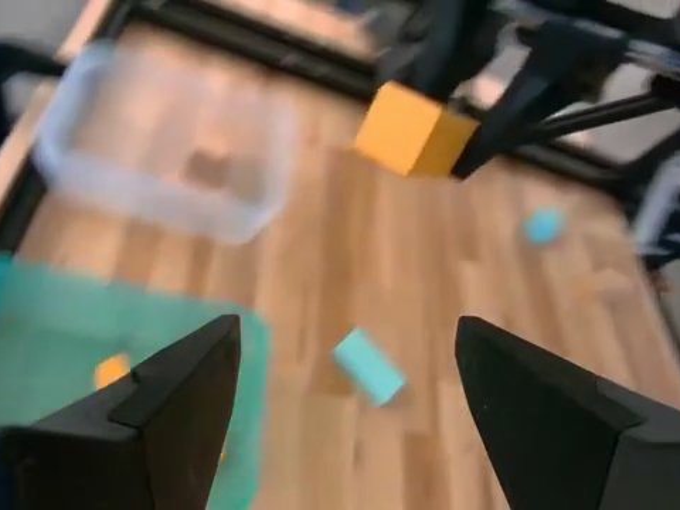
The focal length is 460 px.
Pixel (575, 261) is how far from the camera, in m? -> Roughly 0.607 m.
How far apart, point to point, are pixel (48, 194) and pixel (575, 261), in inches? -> Roughly 23.5 in.
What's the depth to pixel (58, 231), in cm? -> Roughly 34.5 cm.
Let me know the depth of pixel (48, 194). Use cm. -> Roughly 35.5 cm.
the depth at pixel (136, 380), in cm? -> Roughly 7.0 cm.
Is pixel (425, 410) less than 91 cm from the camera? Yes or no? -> Yes.
